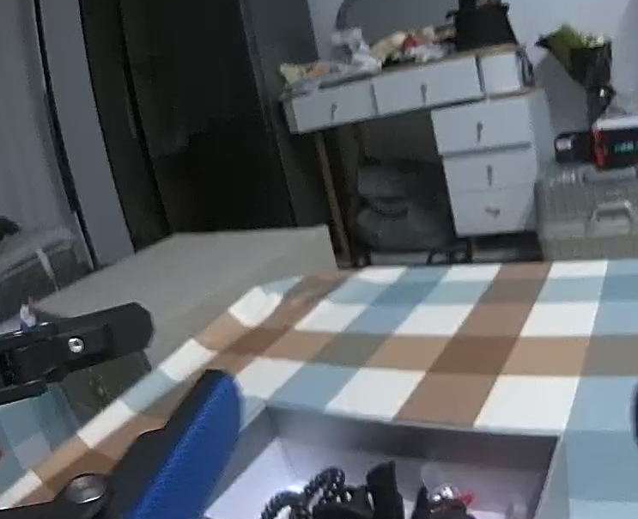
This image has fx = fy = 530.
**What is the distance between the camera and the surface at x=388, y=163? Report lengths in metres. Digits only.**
2.164

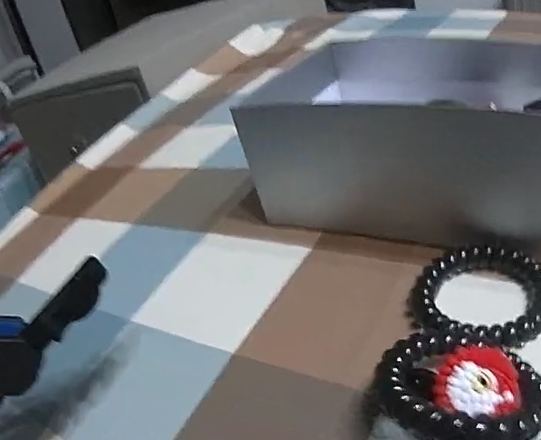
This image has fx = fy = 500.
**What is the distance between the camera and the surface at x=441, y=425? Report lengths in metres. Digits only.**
0.106

